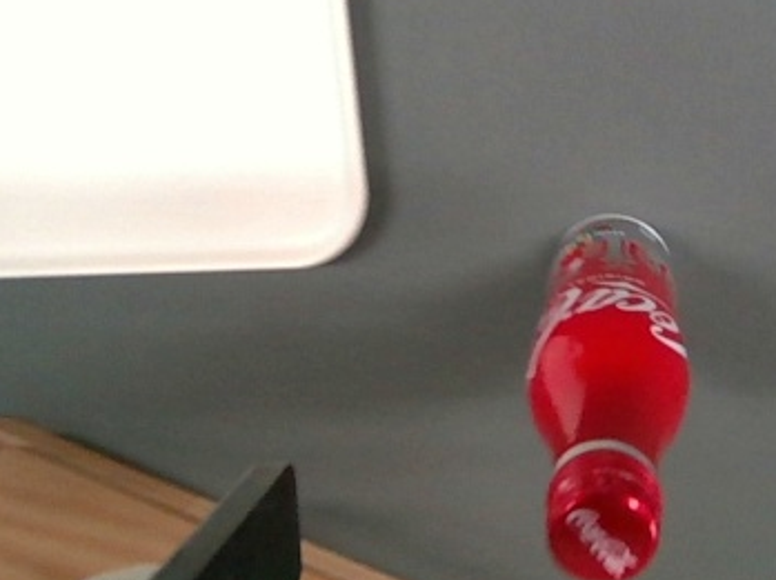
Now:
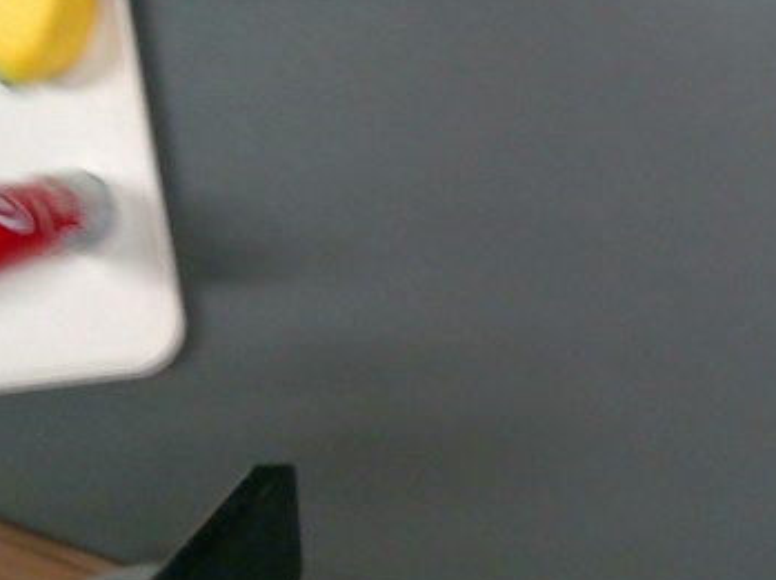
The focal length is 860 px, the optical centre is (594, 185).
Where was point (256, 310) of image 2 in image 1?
[480, 191]
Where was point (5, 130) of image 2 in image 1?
out of view
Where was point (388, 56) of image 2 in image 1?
out of view
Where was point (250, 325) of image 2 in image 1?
[469, 213]
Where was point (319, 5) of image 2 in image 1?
out of view
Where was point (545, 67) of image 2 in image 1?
out of view
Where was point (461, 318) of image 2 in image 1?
out of view
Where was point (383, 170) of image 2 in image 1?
out of view
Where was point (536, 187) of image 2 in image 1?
out of view
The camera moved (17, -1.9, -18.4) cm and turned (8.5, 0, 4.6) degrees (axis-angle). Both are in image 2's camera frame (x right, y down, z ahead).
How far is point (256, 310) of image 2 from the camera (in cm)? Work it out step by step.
Same point in image 1: (480, 191)
Lens distortion: small
With the camera's turn undone = (480, 191) rotated by (-8.5, 0, -4.6) degrees = (485, 329)
Shift in x = 485 − 256 = 229 px
Pixels from centre = 485 − 594 = -109 px
Depth = (focal length × move right − pixels from centre × move ahead) ÷ shift = (860 × 17 − (-109) × (-18.4)) ÷ 229 = (14620 − 2005.6) ÷ 229 = 12614.4 ÷ 229 = 55.1 cm
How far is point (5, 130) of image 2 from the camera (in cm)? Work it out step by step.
Same point in image 1: out of view, so can't triangulate
Estimated depth ≈ 53.6 cm
